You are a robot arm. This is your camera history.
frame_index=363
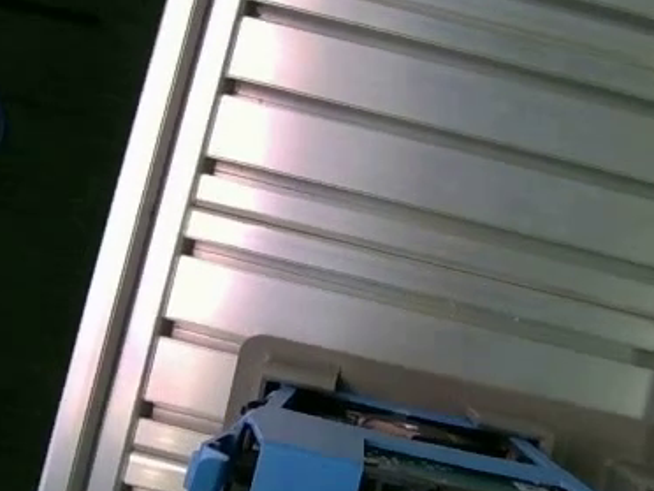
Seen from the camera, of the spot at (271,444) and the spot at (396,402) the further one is the spot at (396,402).
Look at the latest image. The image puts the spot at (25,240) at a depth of 46.1 inches.
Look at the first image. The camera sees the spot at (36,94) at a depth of 47.0 inches.
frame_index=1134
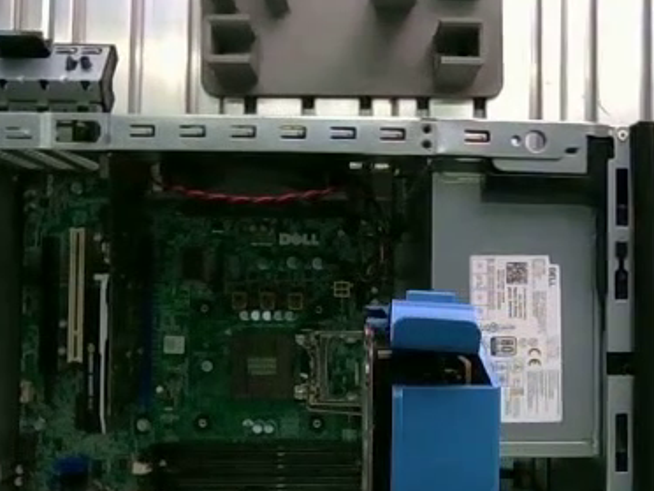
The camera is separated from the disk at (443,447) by 4.9 inches.
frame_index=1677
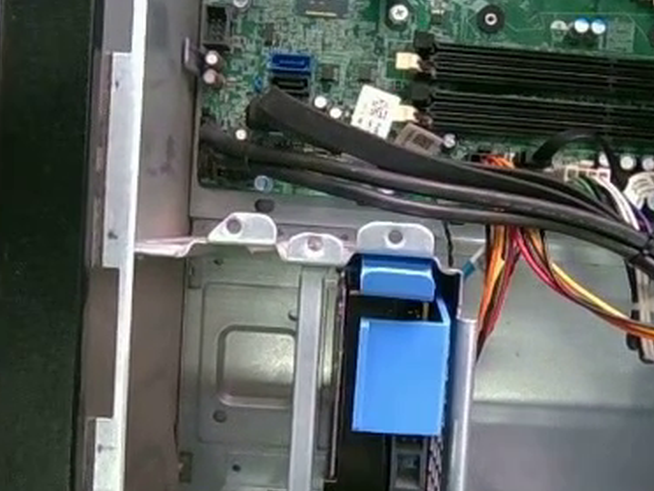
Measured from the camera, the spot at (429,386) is 6.2 inches away.
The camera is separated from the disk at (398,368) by 6.2 inches.
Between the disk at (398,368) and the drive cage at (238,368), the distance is 6.6 inches.
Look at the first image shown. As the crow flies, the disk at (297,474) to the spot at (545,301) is 7.6 inches.
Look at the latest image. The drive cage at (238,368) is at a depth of 12.3 inches.
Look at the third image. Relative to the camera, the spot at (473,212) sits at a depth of 8.9 inches.
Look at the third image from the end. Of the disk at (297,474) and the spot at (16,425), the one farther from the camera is the spot at (16,425).
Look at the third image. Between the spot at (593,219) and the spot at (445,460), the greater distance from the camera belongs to the spot at (593,219).
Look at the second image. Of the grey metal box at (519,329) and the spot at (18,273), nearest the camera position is the grey metal box at (519,329).
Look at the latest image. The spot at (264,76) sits 11.6 inches from the camera.
